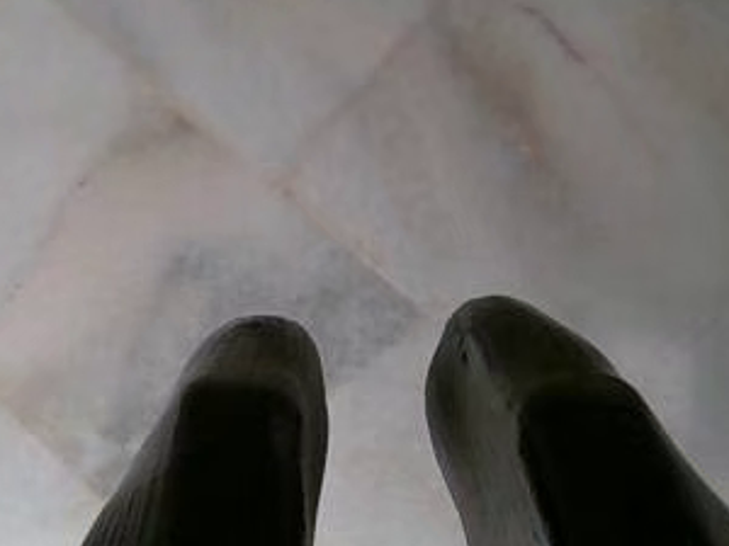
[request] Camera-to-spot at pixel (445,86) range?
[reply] Approximately 26.4 inches
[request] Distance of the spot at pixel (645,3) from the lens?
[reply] Approximately 26.1 inches
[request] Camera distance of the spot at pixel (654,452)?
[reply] Approximately 2.8 inches
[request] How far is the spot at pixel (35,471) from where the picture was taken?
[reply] Approximately 26.8 inches
